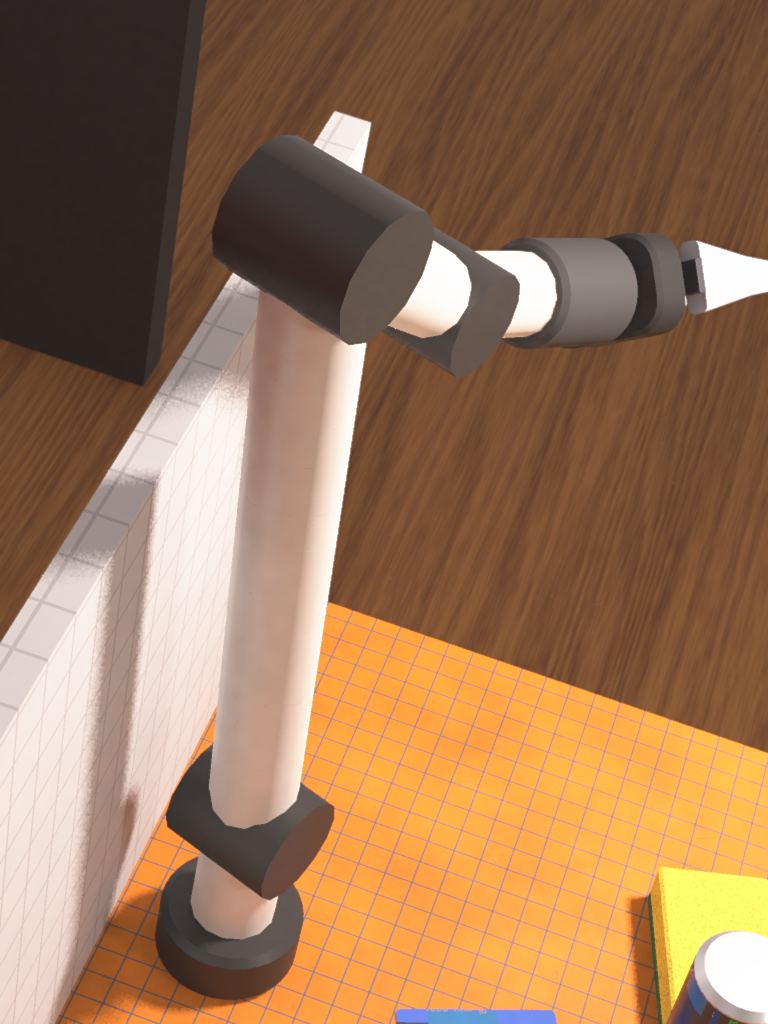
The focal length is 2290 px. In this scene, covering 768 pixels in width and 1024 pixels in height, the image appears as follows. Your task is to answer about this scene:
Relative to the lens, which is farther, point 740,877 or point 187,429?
point 740,877

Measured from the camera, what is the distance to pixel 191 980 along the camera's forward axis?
117.7cm

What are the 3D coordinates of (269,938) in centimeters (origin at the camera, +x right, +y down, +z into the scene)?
(-5.9, 21.9, 117.6)

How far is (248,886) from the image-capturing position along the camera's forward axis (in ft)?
3.679

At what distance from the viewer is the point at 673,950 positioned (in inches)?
48.08

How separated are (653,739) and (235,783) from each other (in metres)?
0.365

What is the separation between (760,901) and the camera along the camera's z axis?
4.118ft

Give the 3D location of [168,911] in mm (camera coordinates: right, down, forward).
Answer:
(-111, 205, 1178)

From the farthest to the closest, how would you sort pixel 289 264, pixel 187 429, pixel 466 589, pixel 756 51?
1. pixel 756 51
2. pixel 466 589
3. pixel 187 429
4. pixel 289 264

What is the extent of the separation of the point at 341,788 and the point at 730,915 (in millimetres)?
228

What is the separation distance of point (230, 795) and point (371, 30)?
230.2 cm

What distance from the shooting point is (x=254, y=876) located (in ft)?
3.641

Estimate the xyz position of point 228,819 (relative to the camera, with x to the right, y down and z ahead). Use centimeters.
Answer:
(-7.5, 14.9, 110.8)

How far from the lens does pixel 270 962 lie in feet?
3.839

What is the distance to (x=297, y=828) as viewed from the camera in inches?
43.60

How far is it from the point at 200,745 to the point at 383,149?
183.8 centimetres

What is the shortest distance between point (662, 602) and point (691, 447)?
0.271 m

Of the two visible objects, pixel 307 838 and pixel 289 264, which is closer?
pixel 289 264

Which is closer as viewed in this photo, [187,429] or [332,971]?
[187,429]

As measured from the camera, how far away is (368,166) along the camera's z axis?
3.003m

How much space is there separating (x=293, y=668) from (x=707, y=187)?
2.190m

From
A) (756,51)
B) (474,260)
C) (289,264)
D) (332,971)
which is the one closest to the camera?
(289,264)

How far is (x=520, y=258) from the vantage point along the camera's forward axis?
1.157 metres
